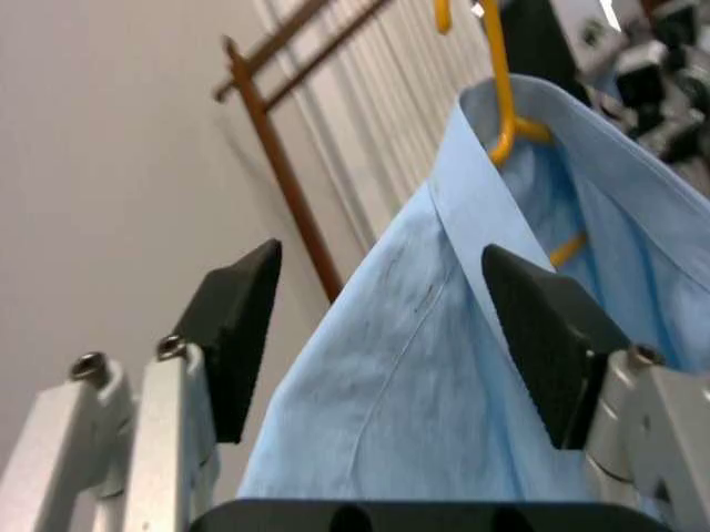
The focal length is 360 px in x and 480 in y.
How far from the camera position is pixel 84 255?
496 mm

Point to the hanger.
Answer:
[505, 100]

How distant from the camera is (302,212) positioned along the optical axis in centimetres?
94.2

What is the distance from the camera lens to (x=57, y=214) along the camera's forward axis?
48.3 centimetres

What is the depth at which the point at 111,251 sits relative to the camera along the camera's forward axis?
530 millimetres

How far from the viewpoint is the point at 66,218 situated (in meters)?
0.491

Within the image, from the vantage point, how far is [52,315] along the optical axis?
1.451 ft

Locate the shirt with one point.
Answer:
[444, 367]

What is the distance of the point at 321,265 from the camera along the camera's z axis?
94.7 centimetres

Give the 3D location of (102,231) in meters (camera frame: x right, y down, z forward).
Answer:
(-0.370, -0.043, 0.529)

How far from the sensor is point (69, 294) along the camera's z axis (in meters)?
0.465
